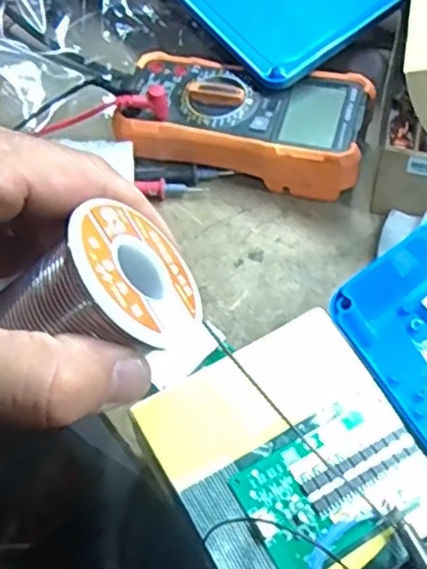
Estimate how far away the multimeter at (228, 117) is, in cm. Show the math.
Opposite edges: (114, 114), (361, 162)
Physical size ≈ 17.9 cm
Size in the image = √((361 − 114)² + (162 − 114)²) = 252 px
Focal length ≈ 660 px
Depth = focal length × physical size ÷ size in the image = 660 × 17.9 ÷ 252 = 46.9 cm
